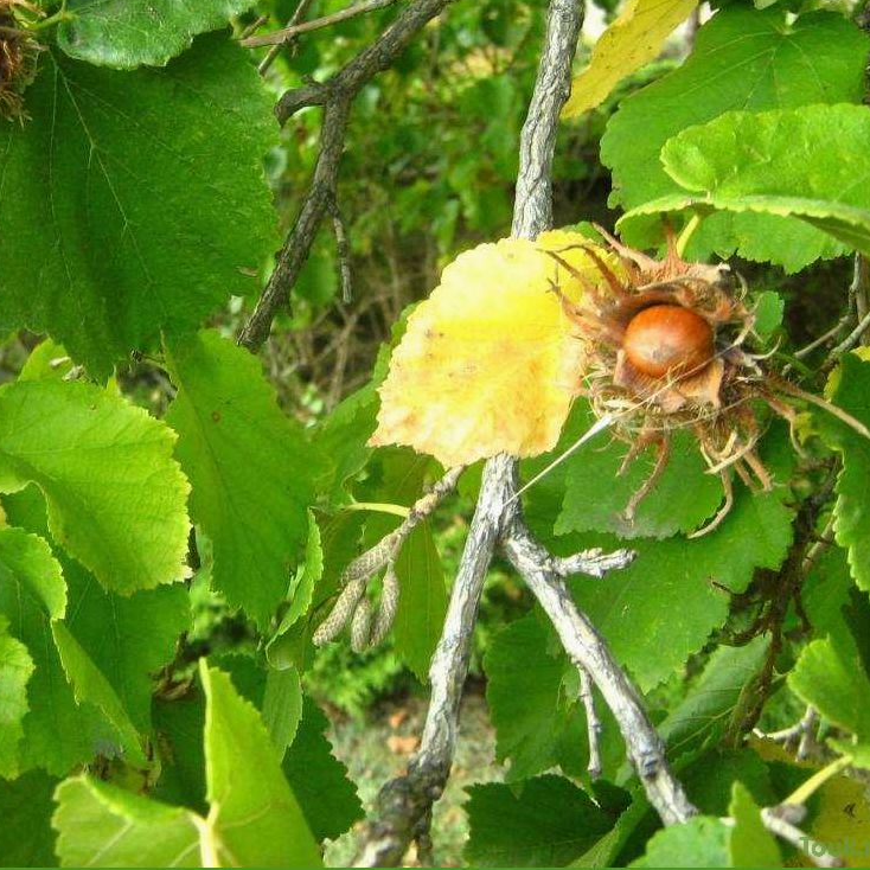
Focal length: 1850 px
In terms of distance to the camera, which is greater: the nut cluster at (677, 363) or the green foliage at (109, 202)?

green foliage

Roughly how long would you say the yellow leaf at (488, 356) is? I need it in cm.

4.6

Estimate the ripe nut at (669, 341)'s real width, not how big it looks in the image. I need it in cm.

1.5

